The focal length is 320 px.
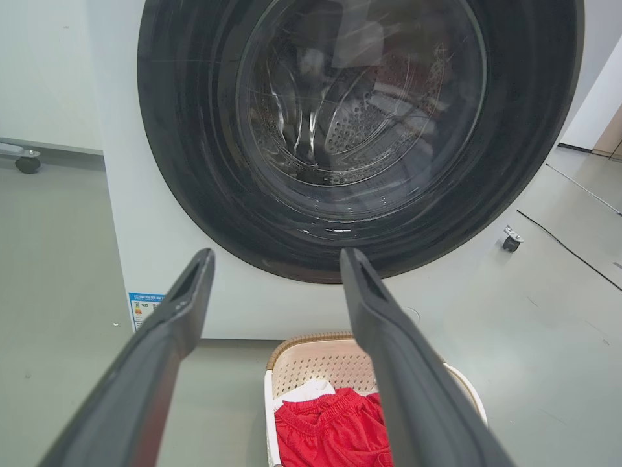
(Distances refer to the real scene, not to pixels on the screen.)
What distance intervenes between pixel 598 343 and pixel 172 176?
1188 mm

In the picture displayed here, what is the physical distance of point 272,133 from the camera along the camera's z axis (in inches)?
15.87

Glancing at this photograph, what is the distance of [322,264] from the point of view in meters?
0.474

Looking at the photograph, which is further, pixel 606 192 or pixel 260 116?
pixel 606 192

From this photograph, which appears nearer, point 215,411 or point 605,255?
point 215,411

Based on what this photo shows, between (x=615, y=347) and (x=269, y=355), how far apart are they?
3.281 feet

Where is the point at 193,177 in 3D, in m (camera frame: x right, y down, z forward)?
(-0.145, -0.069, 0.380)

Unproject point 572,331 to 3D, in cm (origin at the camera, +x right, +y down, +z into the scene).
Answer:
(74.4, 27.9, 93.8)

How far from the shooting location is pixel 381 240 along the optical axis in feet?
1.589

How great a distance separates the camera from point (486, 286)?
1.028 metres

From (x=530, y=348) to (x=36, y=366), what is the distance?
109.4cm

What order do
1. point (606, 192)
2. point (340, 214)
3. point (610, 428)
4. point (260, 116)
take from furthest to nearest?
point (606, 192) > point (610, 428) > point (340, 214) > point (260, 116)

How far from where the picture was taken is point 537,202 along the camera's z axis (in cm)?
174.8

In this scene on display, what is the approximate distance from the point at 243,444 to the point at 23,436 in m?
0.331

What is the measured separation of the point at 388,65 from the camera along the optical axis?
1.340 feet

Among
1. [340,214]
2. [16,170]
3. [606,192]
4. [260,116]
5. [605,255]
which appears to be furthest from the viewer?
[606,192]

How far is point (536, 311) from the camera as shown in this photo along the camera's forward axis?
974 mm

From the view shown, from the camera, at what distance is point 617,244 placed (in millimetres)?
1556

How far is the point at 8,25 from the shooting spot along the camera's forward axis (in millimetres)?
805

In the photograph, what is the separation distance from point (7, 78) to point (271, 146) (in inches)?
42.84

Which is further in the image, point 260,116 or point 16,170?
point 16,170

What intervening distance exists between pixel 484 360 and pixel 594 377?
1.015 ft

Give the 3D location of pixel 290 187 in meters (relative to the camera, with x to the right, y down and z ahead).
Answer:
(-0.029, -0.063, 0.441)
